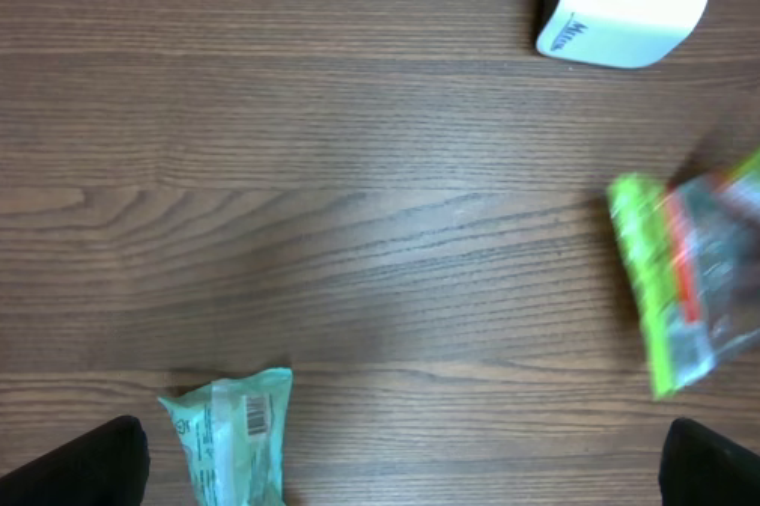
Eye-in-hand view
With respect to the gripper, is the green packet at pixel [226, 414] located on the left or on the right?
Confirmed: left.

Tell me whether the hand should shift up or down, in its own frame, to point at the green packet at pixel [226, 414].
It's down.

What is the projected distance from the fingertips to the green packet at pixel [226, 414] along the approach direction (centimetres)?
16.6 cm in the pointing direction.

